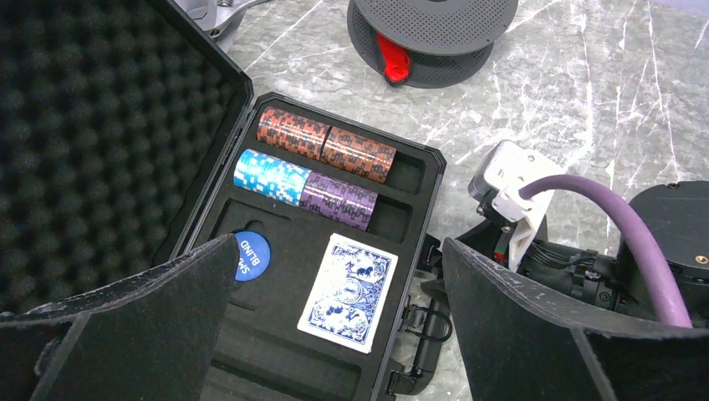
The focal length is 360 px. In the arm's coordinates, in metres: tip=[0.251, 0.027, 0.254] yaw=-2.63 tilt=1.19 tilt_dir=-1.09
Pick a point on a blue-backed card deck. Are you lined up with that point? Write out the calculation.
Blue-backed card deck: pixel (349, 291)
Spot straight below the gripper: (327, 283)
Gap right in the picture ≈ 0.019 m
Gap up in the picture ≈ -0.006 m
Picture right, in the arm's axes = (cos(yaw), sin(yaw)) = (cos(-2.63), sin(-2.63)) = (-0.872, -0.490)
Picture up, in the arm's axes = (-sin(yaw), cos(yaw)) = (0.490, -0.872)
Move = gap right * picture right + gap up * picture up = 0.019 * (-0.872, -0.490) + (-0.006) * (0.490, -0.872) = (-0.020, -0.004) m
Goal = tip + move = (0.251, 0.027) + (-0.020, -0.004) = (0.231, 0.023) m
Distance to move = sqrt((-0.020)^2 + (-0.004)^2) = 0.02040 m
Lined up (within 0.02 m)? 0.02040 >= 0.02, so no
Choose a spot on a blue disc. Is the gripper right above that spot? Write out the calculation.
Blue disc: pixel (252, 255)
Spot straight below the gripper: (327, 283)
Gap right in the picture ≈ -0.070 m
Gap up in the picture ≈ 0.024 m
Picture right, in the arm's axes = (cos(yaw), sin(yaw)) = (cos(-2.63), sin(-2.63)) = (-0.872, -0.490)
Picture up, in the arm's axes = (-sin(yaw), cos(yaw)) = (0.490, -0.872)
Move = gap right * picture right + gap up * picture up = -0.070 * (-0.872, -0.490) + 0.024 * (0.490, -0.872) = (0.073, 0.013) m
Goal = tip + move = (0.251, 0.027) + (0.073, 0.013) = (0.324, 0.040) m
Distance to move = sqrt(0.073^2 + 0.013^2) = 0.074 m
Lined up (within 0.02 m)? 0.074 >= 0.02, so no
